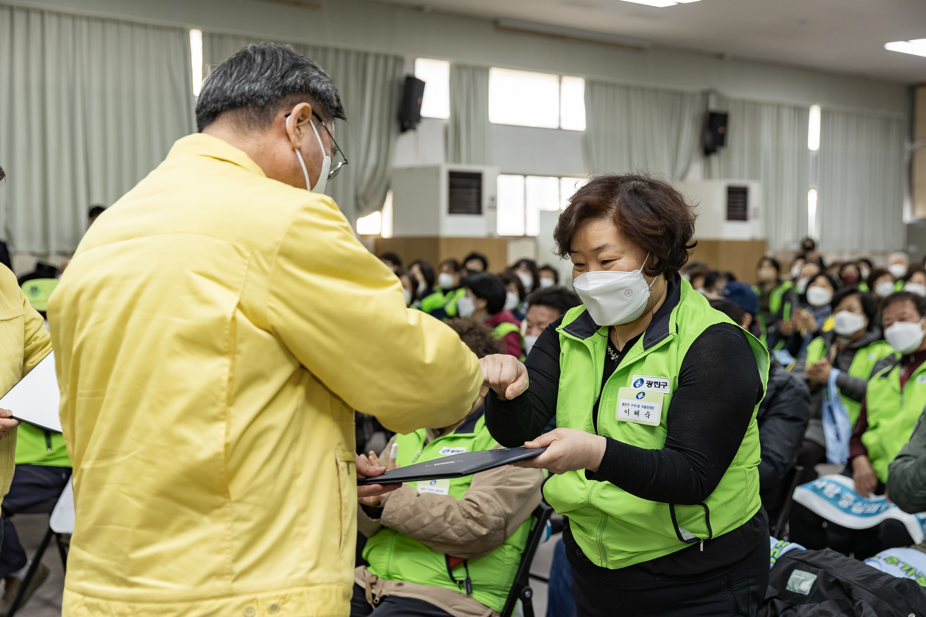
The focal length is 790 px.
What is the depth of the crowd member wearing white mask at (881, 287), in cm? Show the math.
Endpoints: (870, 293), (892, 273)
True size ~ 25.7 cm
Size in the image = sqrt((892 - 870)**2 + (293 - 273)**2) = 30 px
Depth = focal length * true size / size in the image = 790 * 25.7 / 30 = 676.8 cm
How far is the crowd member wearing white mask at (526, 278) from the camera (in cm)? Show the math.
Endpoints: (518, 259), (537, 288)
True size ~ 33.9 cm
Size in the image = sqrt((537 - 518)**2 + (288 - 259)**2) = 35 px
Depth = focal length * true size / size in the image = 790 * 33.9 / 35 = 765.2 cm
